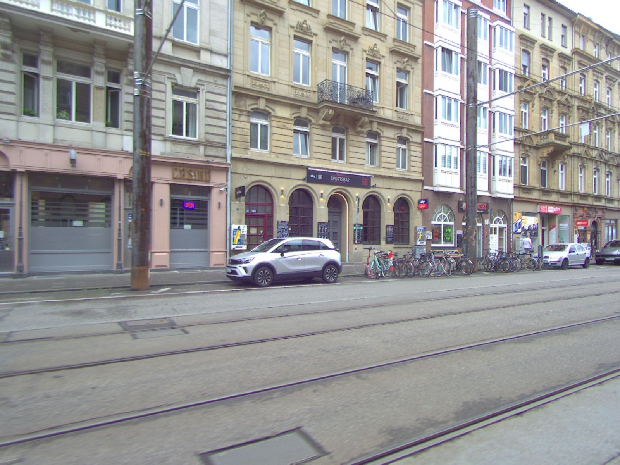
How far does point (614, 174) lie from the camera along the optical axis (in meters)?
36.0

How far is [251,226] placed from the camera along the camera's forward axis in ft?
57.2

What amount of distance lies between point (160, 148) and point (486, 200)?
1751cm

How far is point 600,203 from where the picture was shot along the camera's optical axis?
33.8 meters

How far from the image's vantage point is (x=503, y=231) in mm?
27029

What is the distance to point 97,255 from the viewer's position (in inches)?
552

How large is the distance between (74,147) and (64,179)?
3.92ft

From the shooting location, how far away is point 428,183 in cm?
2295

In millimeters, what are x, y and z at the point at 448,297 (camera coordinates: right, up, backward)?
(2931, -1325, -8166)

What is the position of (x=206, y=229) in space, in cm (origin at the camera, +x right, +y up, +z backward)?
(-443, 13, -1617)

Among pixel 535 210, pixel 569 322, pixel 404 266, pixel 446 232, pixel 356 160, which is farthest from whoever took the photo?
pixel 535 210

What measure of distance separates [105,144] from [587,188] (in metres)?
36.3

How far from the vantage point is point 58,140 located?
1295 cm

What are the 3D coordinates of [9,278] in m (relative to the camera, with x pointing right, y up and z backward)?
(-8.76, -1.28, -10.90)

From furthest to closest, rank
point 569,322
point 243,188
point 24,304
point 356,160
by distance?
point 356,160, point 243,188, point 24,304, point 569,322

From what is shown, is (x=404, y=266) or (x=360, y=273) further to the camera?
(x=404, y=266)

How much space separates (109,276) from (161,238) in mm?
3599

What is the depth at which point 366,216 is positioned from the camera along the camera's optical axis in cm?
2089

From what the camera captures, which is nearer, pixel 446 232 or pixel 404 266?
pixel 404 266

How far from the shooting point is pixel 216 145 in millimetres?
16165

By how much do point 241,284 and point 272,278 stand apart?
2038 mm

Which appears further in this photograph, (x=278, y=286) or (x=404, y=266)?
(x=404, y=266)

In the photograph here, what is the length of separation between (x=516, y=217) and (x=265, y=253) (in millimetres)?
22379
